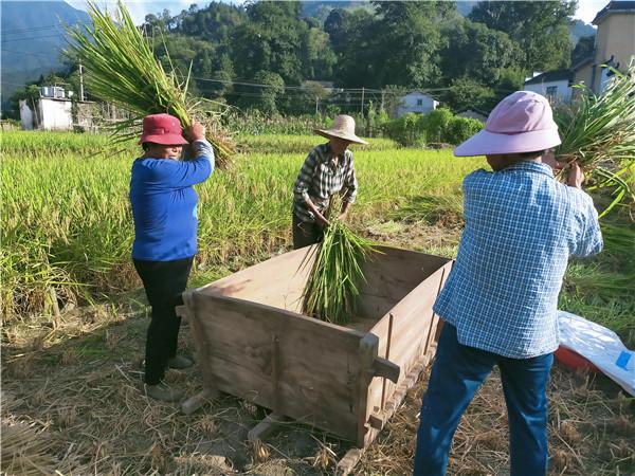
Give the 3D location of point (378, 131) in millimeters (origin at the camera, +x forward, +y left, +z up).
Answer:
(21906, -3085, 5393)

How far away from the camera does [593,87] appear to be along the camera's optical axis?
26.9 meters

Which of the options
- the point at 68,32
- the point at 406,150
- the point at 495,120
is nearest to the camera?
the point at 495,120

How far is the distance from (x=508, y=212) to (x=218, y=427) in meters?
1.55

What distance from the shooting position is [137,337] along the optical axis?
2727 mm

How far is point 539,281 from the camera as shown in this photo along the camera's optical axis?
1.31m

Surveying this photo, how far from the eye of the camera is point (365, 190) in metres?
5.48

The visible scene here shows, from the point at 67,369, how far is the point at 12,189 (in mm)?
1597

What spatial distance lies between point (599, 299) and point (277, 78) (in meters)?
45.5

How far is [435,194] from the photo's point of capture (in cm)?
677

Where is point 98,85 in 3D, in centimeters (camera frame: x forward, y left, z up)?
(247, 125, 88)

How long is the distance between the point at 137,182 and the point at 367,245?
1387mm

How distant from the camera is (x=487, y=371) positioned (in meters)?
1.46

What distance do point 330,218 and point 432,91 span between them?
45143 millimetres

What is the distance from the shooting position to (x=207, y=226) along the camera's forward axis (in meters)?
3.66

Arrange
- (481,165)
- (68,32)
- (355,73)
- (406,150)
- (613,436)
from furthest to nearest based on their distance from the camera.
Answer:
(355,73) > (406,150) > (481,165) > (68,32) > (613,436)

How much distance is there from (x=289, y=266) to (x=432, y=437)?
1222mm

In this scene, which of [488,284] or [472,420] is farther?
[472,420]

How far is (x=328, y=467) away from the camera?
1.76m

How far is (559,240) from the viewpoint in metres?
1.28

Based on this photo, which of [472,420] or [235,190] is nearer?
[472,420]

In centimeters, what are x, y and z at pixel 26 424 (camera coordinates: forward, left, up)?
(191, 128, -82)

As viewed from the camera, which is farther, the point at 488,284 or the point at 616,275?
the point at 616,275
